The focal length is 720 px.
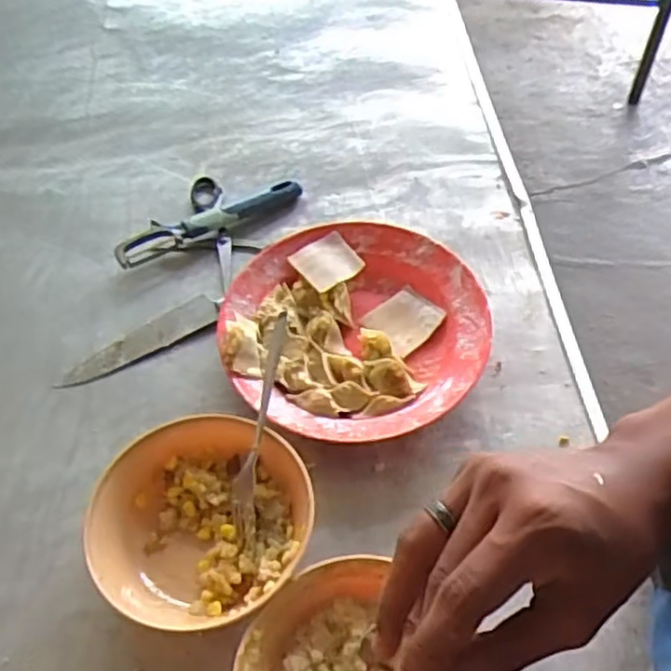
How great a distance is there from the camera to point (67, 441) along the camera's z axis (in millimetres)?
555

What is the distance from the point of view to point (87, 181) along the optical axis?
0.703 m

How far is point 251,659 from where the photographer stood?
42.1cm

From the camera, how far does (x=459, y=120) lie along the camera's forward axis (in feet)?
2.445

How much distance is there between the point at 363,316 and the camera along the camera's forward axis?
2.033ft

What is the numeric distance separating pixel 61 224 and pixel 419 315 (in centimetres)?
34.9

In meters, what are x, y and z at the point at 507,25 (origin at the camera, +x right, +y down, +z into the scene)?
(0.456, -0.822, 1.910)

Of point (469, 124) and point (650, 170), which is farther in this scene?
point (650, 170)

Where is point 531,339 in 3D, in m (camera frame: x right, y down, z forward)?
(0.163, 0.003, 0.600)

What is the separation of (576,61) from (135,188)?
1.555 m

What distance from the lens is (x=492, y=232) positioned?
66.2 cm

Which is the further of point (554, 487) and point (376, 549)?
point (376, 549)

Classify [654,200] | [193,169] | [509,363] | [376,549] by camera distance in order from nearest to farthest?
[376,549] → [509,363] → [193,169] → [654,200]

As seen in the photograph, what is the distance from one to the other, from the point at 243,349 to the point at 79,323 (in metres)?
0.168

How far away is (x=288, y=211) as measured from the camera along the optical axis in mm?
678

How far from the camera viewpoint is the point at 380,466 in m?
0.534

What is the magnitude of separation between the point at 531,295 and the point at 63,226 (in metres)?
0.434

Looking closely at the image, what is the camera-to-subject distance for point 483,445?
0.546m

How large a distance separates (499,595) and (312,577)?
19.9 cm

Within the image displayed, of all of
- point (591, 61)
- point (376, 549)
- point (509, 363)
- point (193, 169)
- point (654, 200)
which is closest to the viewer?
point (376, 549)

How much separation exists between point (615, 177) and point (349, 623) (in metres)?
1.489

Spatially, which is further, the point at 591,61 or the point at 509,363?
the point at 591,61

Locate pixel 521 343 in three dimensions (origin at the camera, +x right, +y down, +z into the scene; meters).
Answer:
(0.154, 0.007, 0.597)
